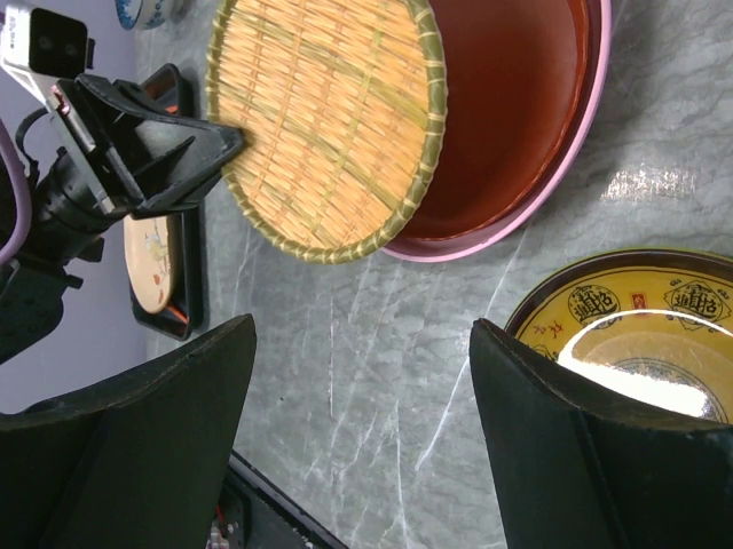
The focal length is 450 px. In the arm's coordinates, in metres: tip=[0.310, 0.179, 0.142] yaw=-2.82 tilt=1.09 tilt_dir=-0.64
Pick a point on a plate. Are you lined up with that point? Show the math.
Plate: at (637, 320)
Spot straight below the gripper: (530, 300)
Gap right in the picture ≈ 0.044 m
Gap up in the picture ≈ -0.006 m
Picture right, in the arm's axes = (cos(yaw), sin(yaw)) = (cos(-2.82), sin(-2.82)) = (-0.949, -0.316)
Picture up, in the arm's axes = (-sin(yaw), cos(yaw)) = (0.316, -0.949)
Move = gap right × picture right + gap up × picture up = 0.044 × (-0.949, -0.316) + (-0.006) × (0.316, -0.949) = (-0.044, -0.008) m
Target = tip + move = (0.310, 0.179) + (-0.044, -0.008) = (0.266, 0.171) m
Distance to move = √((-0.044)² + (-0.008)²) = 0.045 m
Lined up (within 0.02 m)? 0.045 ≥ 0.02, so no
